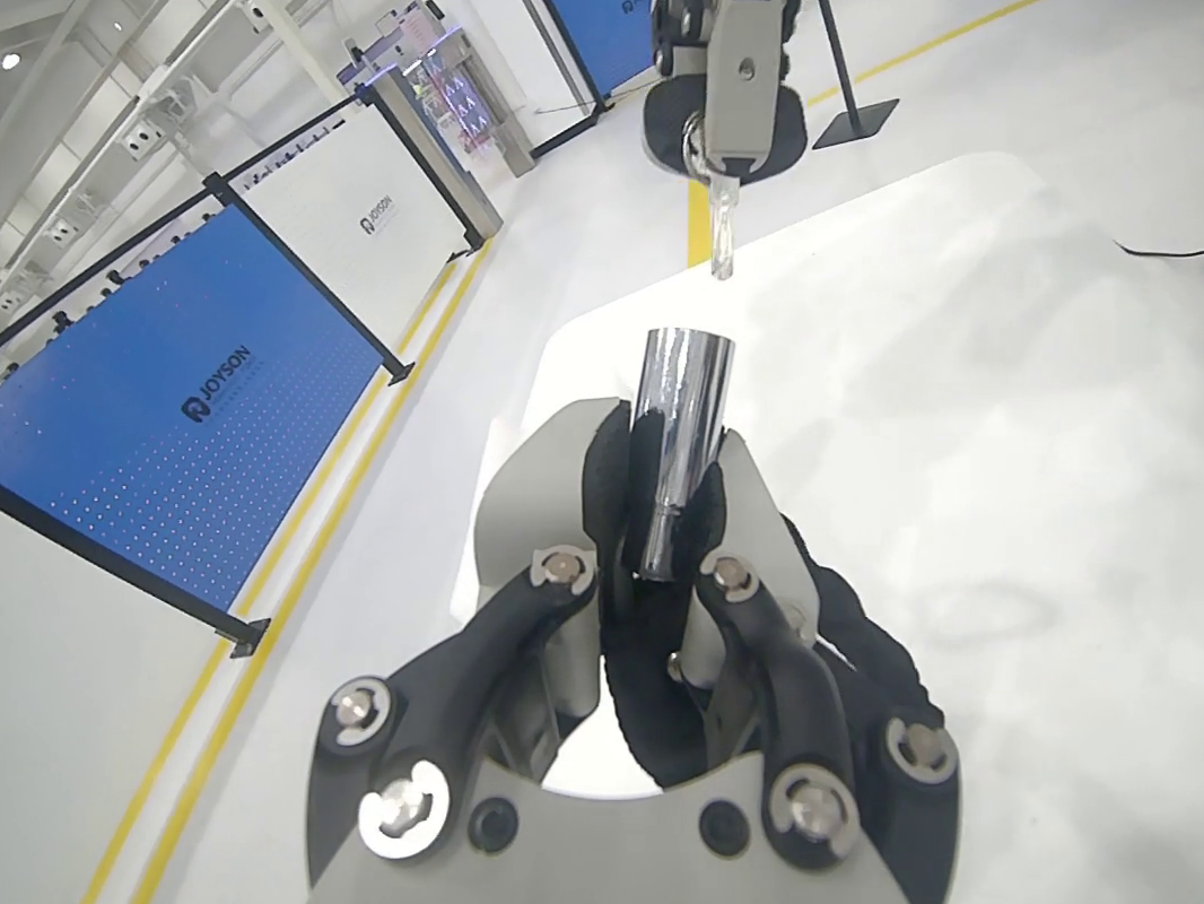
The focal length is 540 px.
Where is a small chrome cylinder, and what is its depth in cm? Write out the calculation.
Pixel: (677, 429)
Edge pixels: (657, 579), (691, 330)
Apparent size = √((691 − 657)² + (579 − 330)²) = 251 px
Real size ≈ 5.1 cm
Depth = focal length × real size ÷ apparent size = 540 × 5.1 ÷ 251 = 11.0 cm
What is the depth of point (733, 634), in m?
0.081
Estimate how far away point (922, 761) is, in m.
0.069
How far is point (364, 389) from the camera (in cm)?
271.1
